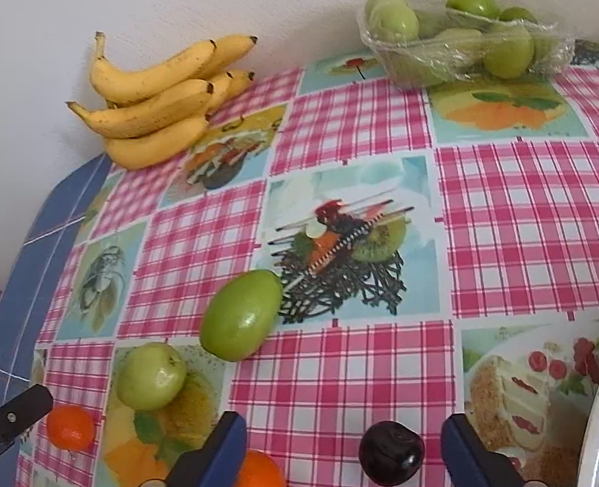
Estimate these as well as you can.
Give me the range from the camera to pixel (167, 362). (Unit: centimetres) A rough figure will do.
19 centimetres from the camera.
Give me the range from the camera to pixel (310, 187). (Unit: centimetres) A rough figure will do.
26 centimetres from the camera.
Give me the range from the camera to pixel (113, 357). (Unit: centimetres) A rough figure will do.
25 centimetres from the camera.
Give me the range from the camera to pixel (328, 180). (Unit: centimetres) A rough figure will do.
25 centimetres from the camera.
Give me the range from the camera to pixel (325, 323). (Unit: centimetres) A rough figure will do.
19 centimetres from the camera.
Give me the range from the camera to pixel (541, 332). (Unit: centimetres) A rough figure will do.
14 centimetres from the camera.
